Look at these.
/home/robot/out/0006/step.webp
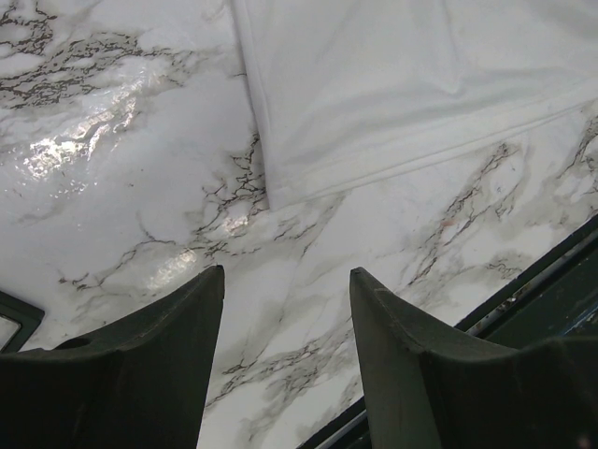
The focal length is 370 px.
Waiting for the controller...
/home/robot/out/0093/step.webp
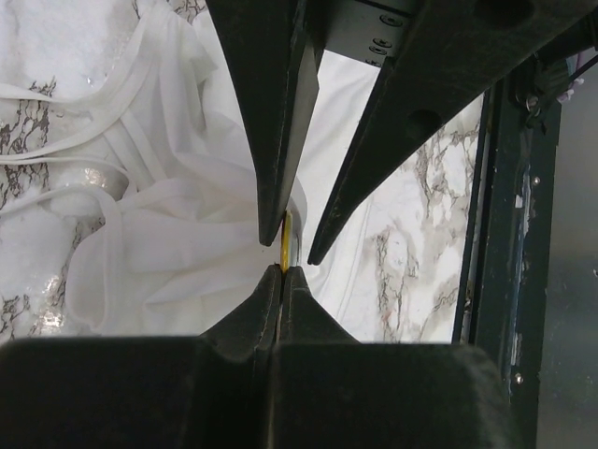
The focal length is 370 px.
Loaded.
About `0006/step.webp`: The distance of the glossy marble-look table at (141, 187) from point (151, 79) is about 5.7 centimetres.
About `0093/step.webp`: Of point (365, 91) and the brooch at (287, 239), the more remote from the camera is point (365, 91).
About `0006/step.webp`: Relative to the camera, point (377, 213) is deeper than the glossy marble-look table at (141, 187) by 5.1 centimetres.
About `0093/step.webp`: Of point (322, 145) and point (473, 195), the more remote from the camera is point (473, 195).
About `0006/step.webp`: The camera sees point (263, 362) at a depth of 26.3 centimetres.
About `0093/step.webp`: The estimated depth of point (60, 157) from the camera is 20.8 centimetres.
